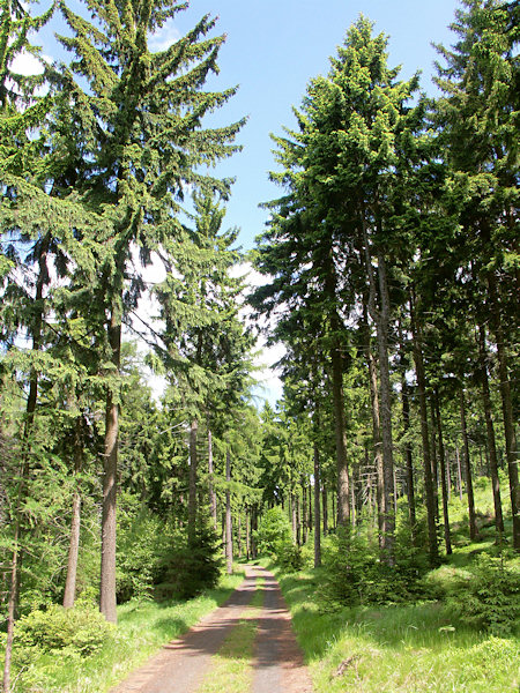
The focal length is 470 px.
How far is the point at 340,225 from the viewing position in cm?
1477

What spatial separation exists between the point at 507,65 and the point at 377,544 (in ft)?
44.1

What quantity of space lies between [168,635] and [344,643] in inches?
229

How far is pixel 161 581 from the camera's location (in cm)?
2112

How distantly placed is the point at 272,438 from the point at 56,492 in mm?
36434

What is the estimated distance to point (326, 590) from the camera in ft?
40.4

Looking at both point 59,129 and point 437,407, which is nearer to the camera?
point 59,129

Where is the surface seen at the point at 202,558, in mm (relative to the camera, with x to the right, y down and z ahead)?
(-2543, 9426, 20984)

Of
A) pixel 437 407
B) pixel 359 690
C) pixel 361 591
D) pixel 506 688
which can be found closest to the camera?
pixel 506 688

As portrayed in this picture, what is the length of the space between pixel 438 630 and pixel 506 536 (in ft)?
58.2

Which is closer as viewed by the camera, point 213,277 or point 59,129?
point 59,129

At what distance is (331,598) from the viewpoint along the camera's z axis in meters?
12.1

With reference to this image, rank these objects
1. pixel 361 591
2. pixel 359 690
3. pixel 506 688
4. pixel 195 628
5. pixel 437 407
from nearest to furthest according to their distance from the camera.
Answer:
pixel 506 688 → pixel 359 690 → pixel 361 591 → pixel 195 628 → pixel 437 407

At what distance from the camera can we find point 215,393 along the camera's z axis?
2456 cm

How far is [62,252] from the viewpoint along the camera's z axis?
13.7m

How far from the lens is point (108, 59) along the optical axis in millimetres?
13836

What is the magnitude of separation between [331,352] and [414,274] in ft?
13.0

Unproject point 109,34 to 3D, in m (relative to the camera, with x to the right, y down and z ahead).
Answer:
(-4.33, -8.98, 13.56)

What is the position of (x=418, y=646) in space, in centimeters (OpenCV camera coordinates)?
(240, 452, 712)

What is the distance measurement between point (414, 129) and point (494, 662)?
13.5m

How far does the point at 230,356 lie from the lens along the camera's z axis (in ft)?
81.4

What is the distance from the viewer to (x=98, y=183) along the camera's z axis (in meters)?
13.3

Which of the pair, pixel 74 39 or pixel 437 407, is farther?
pixel 437 407
